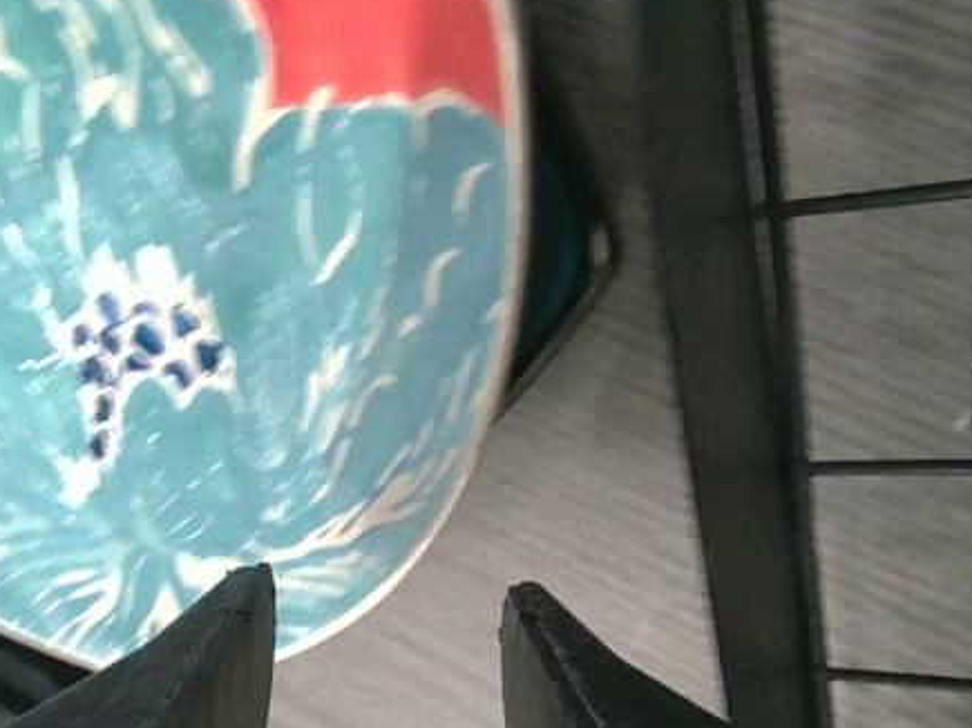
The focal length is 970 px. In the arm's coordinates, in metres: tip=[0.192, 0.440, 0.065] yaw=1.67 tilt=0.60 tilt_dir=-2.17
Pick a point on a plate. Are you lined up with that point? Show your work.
Plate: at (59, 211)
Spot straight below the gripper: (413, 564)
Error right in the picture ≈ -0.076 m
Error up in the picture ≈ 0.046 m
Picture right, in the arm's axes = (cos(yaw), sin(yaw)) = (cos(1.67), sin(1.67)) = (-0.099, 0.995)
Picture up, in the arm's axes = (-sin(yaw), cos(yaw)) = (-0.995, -0.099)
Move = error right · picture right + error up · picture up = -0.076 · (-0.099, 0.995) + 0.046 · (-0.995, -0.099) = (-0.038, -0.080) m
Target = tip + move = (0.192, 0.440) + (-0.038, -0.080) = (0.154, 0.360) m
Length of the move = √((-0.038)² + (-0.080)²) = 0.089 m
Lined up (within 0.02 m)? 0.089 ≥ 0.02, so no
